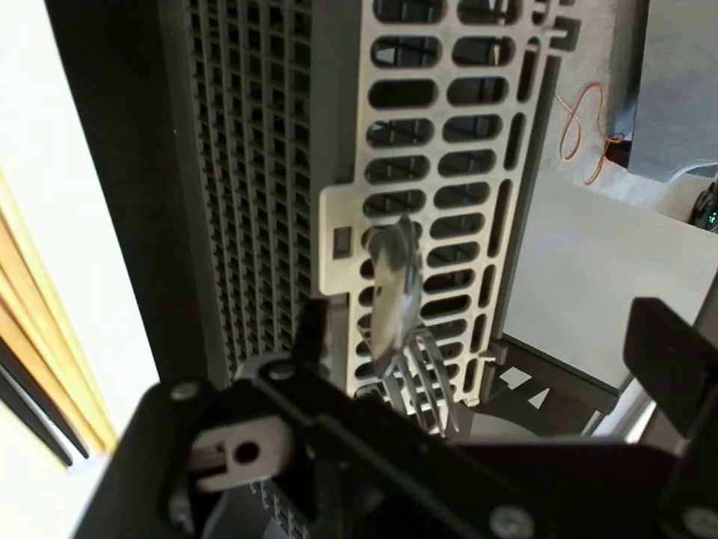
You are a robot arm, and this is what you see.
Give me the depth of the metal fork at <425, 378>.
~8.7 inches.

Is the spot at <84, 86> or the grey cutlery basket at <339, 261> the nearer one?
The grey cutlery basket at <339, 261>.

Give me the depth of the metal spoon at <396, 289>.
~6.6 inches.

Let me know the depth of the spot at <120, 40>.
~9.3 inches.

How distant is the grey cutlery basket at <339, 261> from the metal fork at <425, 378>?
~2.7 inches.

Can you estimate how far the metal spoon at <396, 289> is from the spot at <272, 226>?
~2.7 inches.

